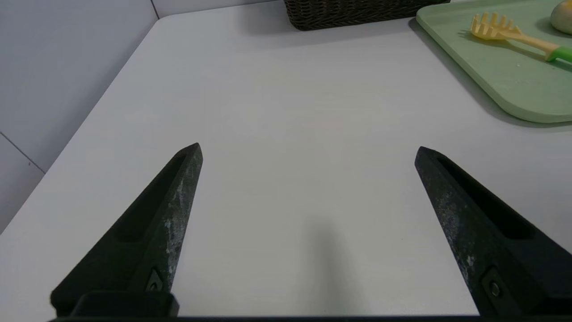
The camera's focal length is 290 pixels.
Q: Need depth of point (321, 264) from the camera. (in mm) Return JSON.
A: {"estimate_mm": 178}
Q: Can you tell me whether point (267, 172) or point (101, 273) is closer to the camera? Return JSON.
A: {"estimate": "point (101, 273)"}
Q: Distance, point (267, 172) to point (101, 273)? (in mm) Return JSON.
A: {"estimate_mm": 176}
